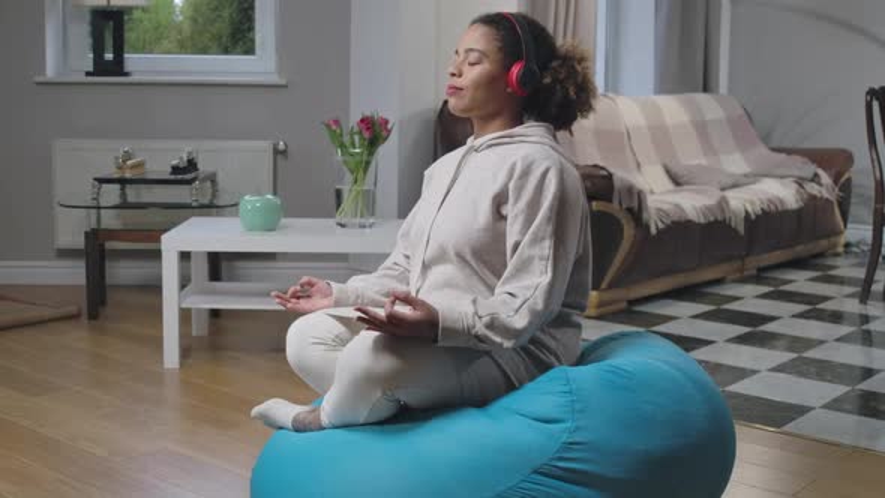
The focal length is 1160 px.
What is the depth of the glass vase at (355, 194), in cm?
374.2
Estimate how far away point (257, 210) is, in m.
3.59
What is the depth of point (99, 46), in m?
4.85
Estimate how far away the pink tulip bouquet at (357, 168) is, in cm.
369.3
